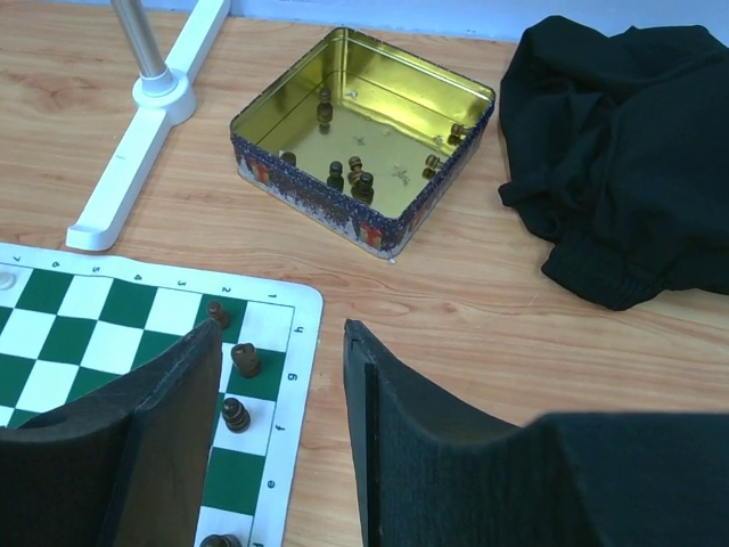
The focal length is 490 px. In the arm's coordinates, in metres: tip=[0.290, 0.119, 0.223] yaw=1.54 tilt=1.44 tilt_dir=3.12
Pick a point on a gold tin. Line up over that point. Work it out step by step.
Gold tin: pixel (367, 107)
Spot straight below the gripper: (302, 470)
Offset right in the image ≈ 0.064 m
Offset up in the image ≈ 0.333 m
Image right, in the arm's axes = (cos(yaw), sin(yaw)) = (cos(1.54), sin(1.54)) = (0.031, 1.000)
Image up, in the arm's axes = (-sin(yaw), cos(yaw)) = (-1.000, 0.031)
Move = offset right * image right + offset up * image up = 0.064 * (0.031, 1.000) + 0.333 * (-1.000, 0.031) = (-0.331, 0.074) m
New position = tip + move = (0.290, 0.119) + (-0.331, 0.074) = (-0.041, 0.193) m
Length of the move = sqrt((-0.331)^2 + 0.074^2) = 0.339 m
Lined up before moving (within 0.02 m)? 0.339 >= 0.02, so no
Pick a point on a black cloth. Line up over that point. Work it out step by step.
Black cloth: pixel (645, 111)
Spot straight below the gripper: (302, 470)
Offset right in the image ≈ 0.241 m
Offset up in the image ≈ 0.212 m
Image right, in the arm's axes = (cos(yaw), sin(yaw)) = (cos(1.54), sin(1.54)) = (0.031, 1.000)
Image up, in the arm's axes = (-sin(yaw), cos(yaw)) = (-1.000, 0.031)
Move = offset right * image right + offset up * image up = 0.241 * (0.031, 1.000) + 0.212 * (-1.000, 0.031) = (-0.205, 0.248) m
New position = tip + move = (0.290, 0.119) + (-0.205, 0.248) = (0.085, 0.367) m
Length of the move = sqrt((-0.205)^2 + 0.248^2) = 0.322 m
Lined up before moving (within 0.02 m)? 0.322 >= 0.02, so no
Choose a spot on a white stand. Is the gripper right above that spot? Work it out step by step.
White stand: pixel (162, 91)
Spot straight below the gripper: (302, 470)
Offset right in the image ≈ -0.132 m
Offset up in the image ≈ 0.328 m
Image right, in the arm's axes = (cos(yaw), sin(yaw)) = (cos(1.54), sin(1.54)) = (0.031, 1.000)
Image up, in the arm's axes = (-sin(yaw), cos(yaw)) = (-1.000, 0.031)
Move = offset right * image right + offset up * image up = -0.132 * (0.031, 1.000) + 0.328 * (-1.000, 0.031) = (-0.332, -0.122) m
New position = tip + move = (0.290, 0.119) + (-0.332, -0.122) = (-0.042, -0.003) m
Length of the move = sqrt((-0.332)^2 + (-0.122)^2) = 0.354 m
Lined up (within 0.02 m)? 0.354 >= 0.02, so no
